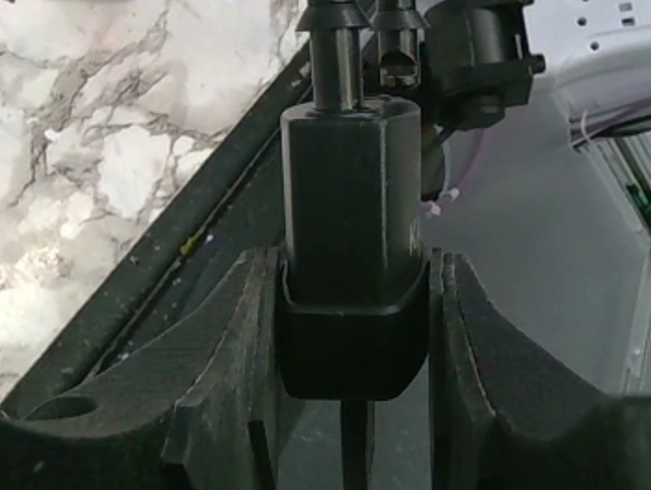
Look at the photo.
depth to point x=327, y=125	11.5 centimetres
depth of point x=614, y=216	88.2 centimetres
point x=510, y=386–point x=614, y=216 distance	87.4 centimetres
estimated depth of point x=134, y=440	6.5 centimetres
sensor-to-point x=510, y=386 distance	7.9 centimetres
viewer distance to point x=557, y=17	45.4 centimetres
